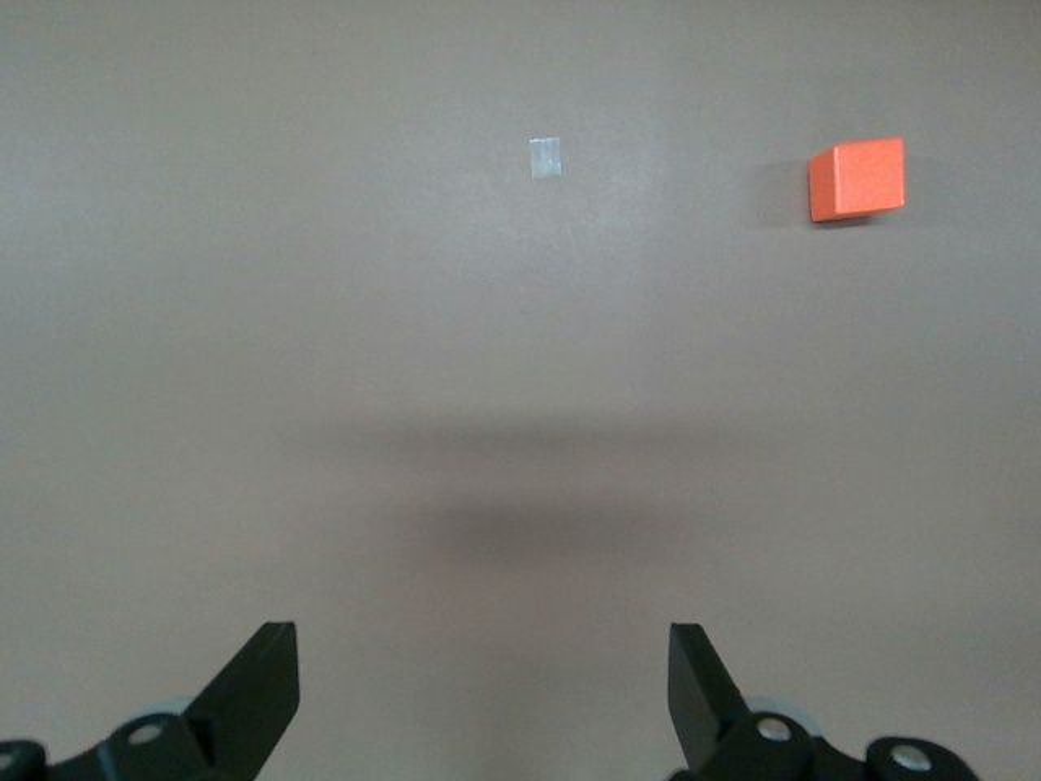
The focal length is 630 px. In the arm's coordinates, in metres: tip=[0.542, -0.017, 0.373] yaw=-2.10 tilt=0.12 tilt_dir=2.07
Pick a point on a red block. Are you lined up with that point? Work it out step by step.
Red block: pixel (854, 178)
Where the gripper would land: (540, 386)
Error right in the image ≈ 0.234 m
Error up in the image ≈ 0.159 m
Image right, in the arm's axes = (cos(yaw), sin(yaw)) = (cos(-2.10), sin(-2.10)) = (-0.505, -0.863)
Image up, in the arm's axes = (-sin(yaw), cos(yaw)) = (0.863, -0.505)
Move = error right × image right + error up × image up = 0.234 × (-0.505, -0.863) + 0.159 × (0.863, -0.505) = (0.019, -0.282) m
Target = tip + move = (0.542, -0.017) + (0.019, -0.282) = (0.561, -0.299) m
Length of the move = √(0.019² + (-0.282)²) = 0.283 m
Lined up (within 0.02 m)? 0.283 ≥ 0.02, so no
